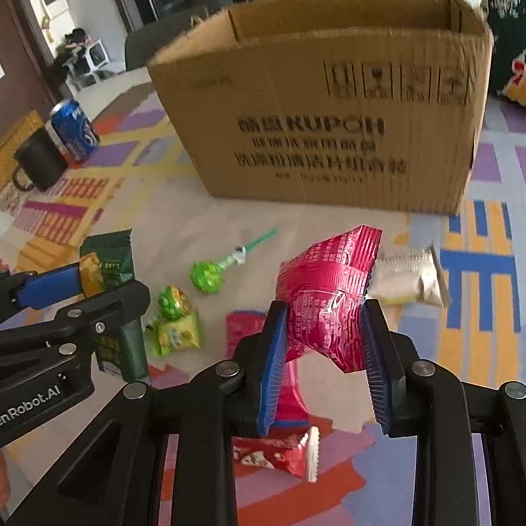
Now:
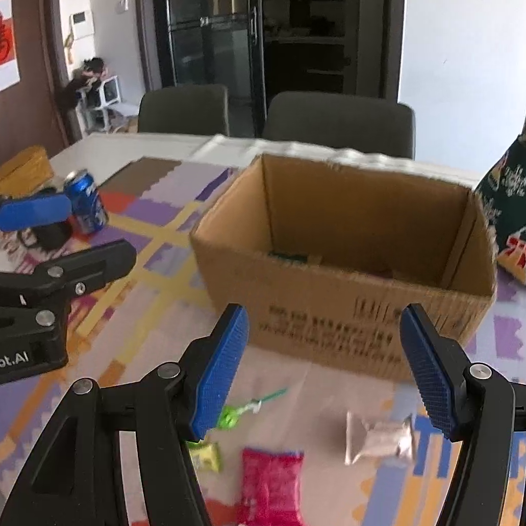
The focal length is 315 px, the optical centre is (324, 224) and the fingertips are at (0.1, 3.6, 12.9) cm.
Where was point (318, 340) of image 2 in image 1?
[302, 156]
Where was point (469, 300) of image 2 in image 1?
[457, 37]
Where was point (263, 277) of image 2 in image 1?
[222, 77]
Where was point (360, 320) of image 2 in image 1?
[338, 101]
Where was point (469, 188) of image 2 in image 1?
out of view
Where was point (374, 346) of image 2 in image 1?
[367, 146]
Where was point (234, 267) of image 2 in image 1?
[192, 78]
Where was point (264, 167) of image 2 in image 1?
[231, 14]
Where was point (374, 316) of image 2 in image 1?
[352, 89]
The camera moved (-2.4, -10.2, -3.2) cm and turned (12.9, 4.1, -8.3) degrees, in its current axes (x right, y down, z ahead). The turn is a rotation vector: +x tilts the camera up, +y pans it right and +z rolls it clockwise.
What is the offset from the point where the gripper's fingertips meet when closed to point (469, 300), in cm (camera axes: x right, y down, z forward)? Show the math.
Match in image 1: (457, 37)
Lens distortion: too large to triangulate
Estimated depth ≈ 18.1 cm
Right of the camera ≈ 9.2 cm
Down from the camera ≈ 4.8 cm
From the fingertips = (right, down, depth) − fingertips = (9.2, 4.8, 18.1) − (0.1, 3.6, 12.9) = (9.1, 1.2, 5.2) cm
Would closing now pinch that exact spot? no
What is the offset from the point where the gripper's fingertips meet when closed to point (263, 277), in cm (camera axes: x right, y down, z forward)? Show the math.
Match in image 1: (222, 77)
Lens distortion: too large to triangulate
Estimated depth ≈ 22.5 cm
Right of the camera = (x − centre x) × depth / focal length = (263 − 324) × 22.5 / 315 = -4.4 cm
Down from the camera = (y − centre y) × depth / focal length = (277 − 224) × 22.5 / 315 = 3.8 cm
From the fingertips = (right, down, depth) − fingertips = (-4.4, 3.8, 22.5) − (0.1, 3.6, 12.9) = (-4.5, 0.2, 9.6) cm
Would closing now pinch that exact spot? no
